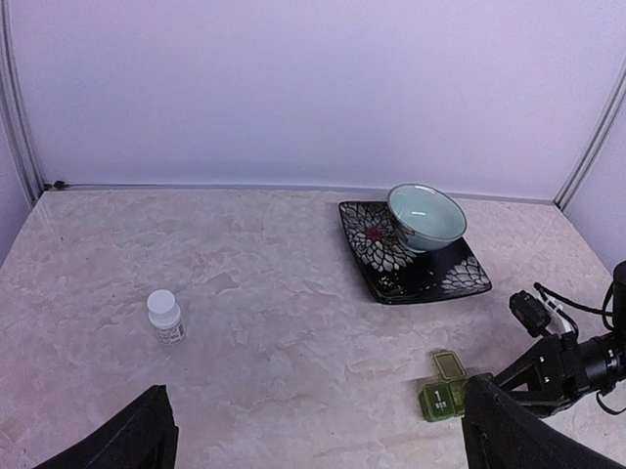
[request] Would you say the surface at x=148, y=217 sits under 97 cm away from the camera?
[reply] yes
[request] Camera-to-surface at x=480, y=279 range? Use a full sentence.
[reply] Relative to the camera, the surface at x=480, y=279 sits at a depth of 44.9 cm.
[request] Compute the depth of the surface at x=460, y=111 in camera coordinates. Use a full sentence.
[reply] The camera is separated from the surface at x=460, y=111 by 55.2 cm.
[request] The surface at x=147, y=82 and the surface at x=233, y=178: which of them is farther from the lens? Use a full sentence.
[reply] From the camera's viewpoint, the farther of the surface at x=147, y=82 and the surface at x=233, y=178 is the surface at x=233, y=178.
